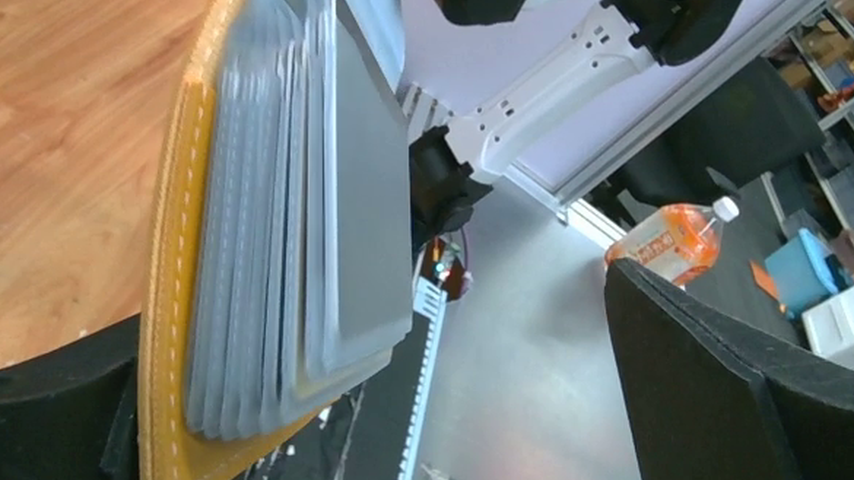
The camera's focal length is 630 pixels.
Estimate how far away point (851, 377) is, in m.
0.07
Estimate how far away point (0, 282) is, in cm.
42.6
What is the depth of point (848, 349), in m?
3.34
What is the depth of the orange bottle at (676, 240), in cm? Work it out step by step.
True span ≈ 10.5 cm
Edge pixels: (655, 211), (701, 273)
Span in the image = √((701 - 655)² + (273 - 211)²) = 77 px
Depth = focal length × true span / span in the image = 630 × 10.5 / 77 = 85.9 cm
